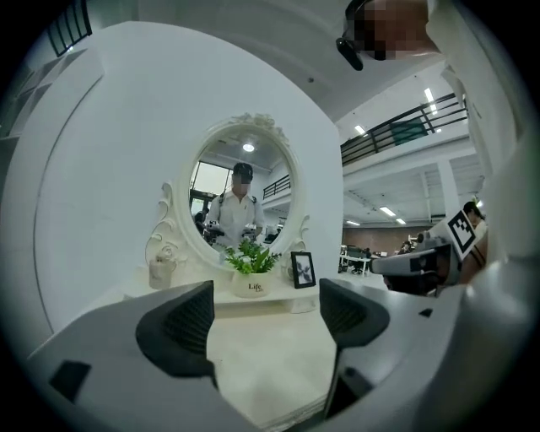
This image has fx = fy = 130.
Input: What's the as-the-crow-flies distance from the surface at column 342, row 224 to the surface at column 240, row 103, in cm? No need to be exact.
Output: 99 cm
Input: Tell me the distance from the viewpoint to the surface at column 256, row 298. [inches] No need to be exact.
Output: 14 in
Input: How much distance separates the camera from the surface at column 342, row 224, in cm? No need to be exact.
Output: 84 cm
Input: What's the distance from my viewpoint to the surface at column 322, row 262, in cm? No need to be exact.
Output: 69 cm
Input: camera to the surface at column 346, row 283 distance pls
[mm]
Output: 70 mm
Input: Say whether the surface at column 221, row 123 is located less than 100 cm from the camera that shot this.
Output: yep
